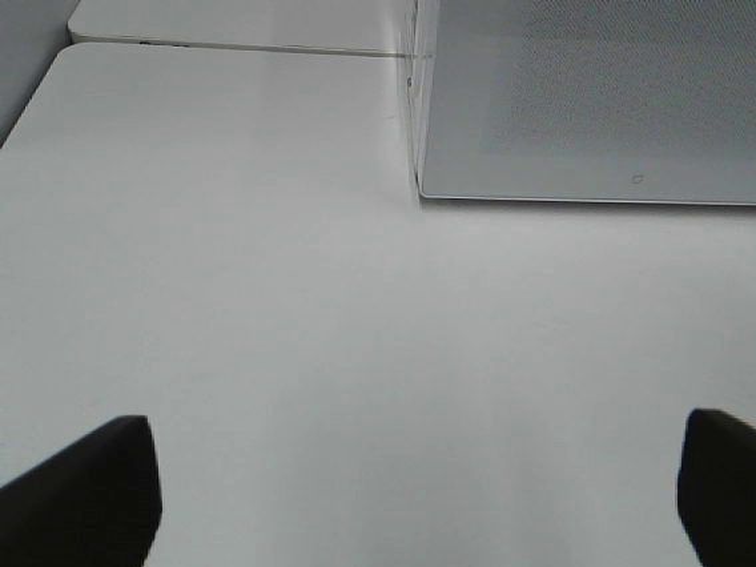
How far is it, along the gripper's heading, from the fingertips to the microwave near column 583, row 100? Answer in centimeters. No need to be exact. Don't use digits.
thirty-eight centimetres
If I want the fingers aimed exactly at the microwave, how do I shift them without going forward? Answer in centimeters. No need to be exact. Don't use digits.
right twelve centimetres; up three centimetres
